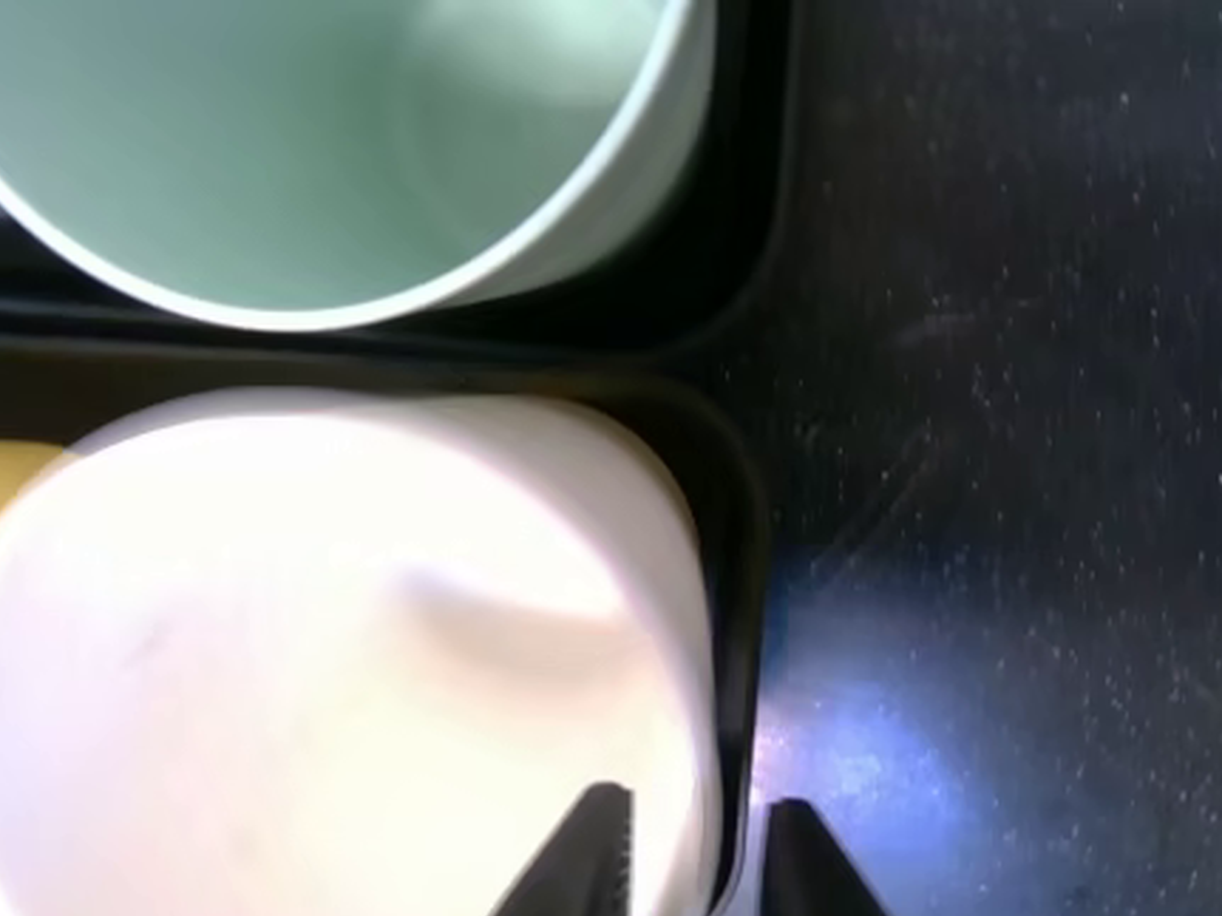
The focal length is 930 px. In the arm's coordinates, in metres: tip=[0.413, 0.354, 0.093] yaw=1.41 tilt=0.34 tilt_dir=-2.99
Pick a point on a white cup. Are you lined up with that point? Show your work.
White cup: at (460, 608)
Where the gripper would land: (741, 651)
Gap right in the image ≈ -0.038 m
Gap up in the image ≈ 0.015 m
Image right, in the arm's axes = (cos(yaw), sin(yaw)) = (cos(1.41), sin(1.41)) = (0.160, 0.987)
Image up, in the arm's axes = (-sin(yaw), cos(yaw)) = (-0.987, 0.160)
Move = gap right × image right + gap up × image up = -0.038 × (0.160, 0.987) + 0.015 × (-0.987, 0.160) = (-0.021, -0.035) m
Target = tip + move = (0.413, 0.354) + (-0.021, -0.035) = (0.392, 0.319) m
Length of the move = √((-0.021)² + (-0.035)²) = 0.041 m
Lined up (within 0.02 m)? 0.041 ≥ 0.02, so no
